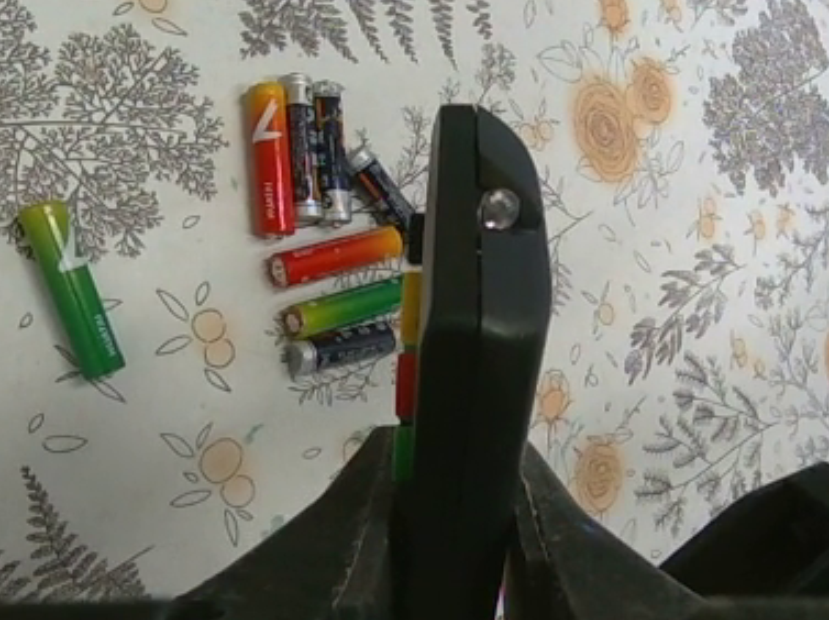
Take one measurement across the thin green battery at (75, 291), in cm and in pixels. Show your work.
Actual size ≈ 4.2 cm
Endpoints: (39, 203), (108, 372)
Size in pixels = √((108 − 39)² + (372 − 203)²) = 183 px
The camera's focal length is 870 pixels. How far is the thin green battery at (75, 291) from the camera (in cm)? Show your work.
Distance = focal length × actual size ÷ size in pixels = 870 × 4.2 ÷ 183 = 20.0 cm
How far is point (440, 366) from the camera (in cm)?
8.1
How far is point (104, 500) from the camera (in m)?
0.211
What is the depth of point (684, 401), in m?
0.377
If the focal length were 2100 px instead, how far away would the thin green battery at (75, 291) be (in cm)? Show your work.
Distance = focal length × actual size ÷ size in pixels = 2100 × 4.2 ÷ 183 = 48.2 cm
